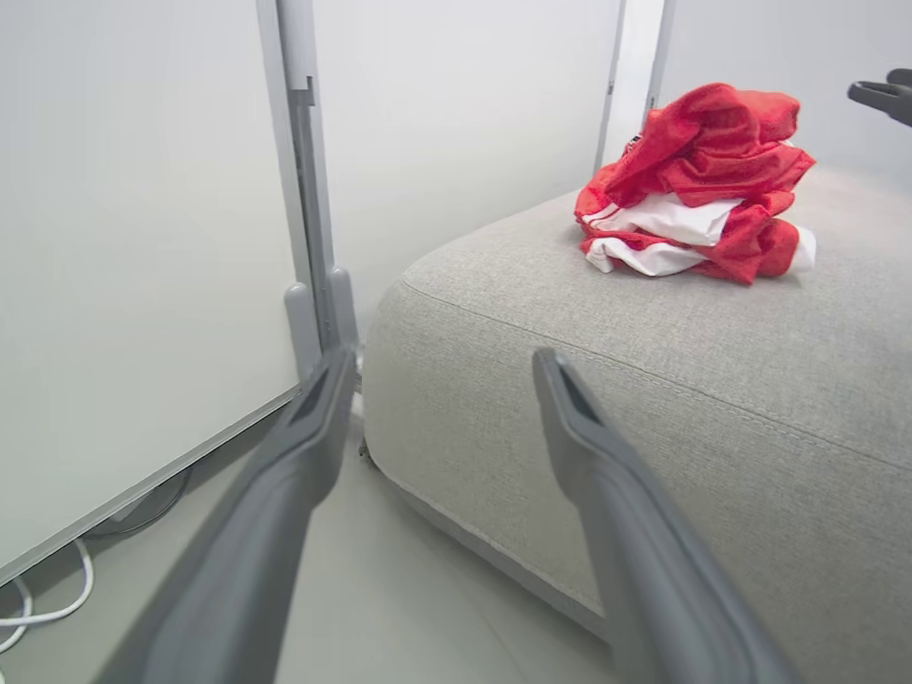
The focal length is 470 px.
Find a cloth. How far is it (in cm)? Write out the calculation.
Position in the image: (691, 196)
Edges: (691, 268), (708, 85)
Size in pixels = √((708 − 691)² + (268 − 85)²) = 184 px
True size ≈ 13.8 cm
Distance = focal length × true size ÷ size in pixels = 470 × 13.8 ÷ 184 = 35.2 cm
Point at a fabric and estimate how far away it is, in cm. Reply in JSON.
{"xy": [860, 462], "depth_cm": 25.6}
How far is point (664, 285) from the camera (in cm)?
38.0
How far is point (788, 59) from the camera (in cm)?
99.2
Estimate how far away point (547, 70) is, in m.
1.028
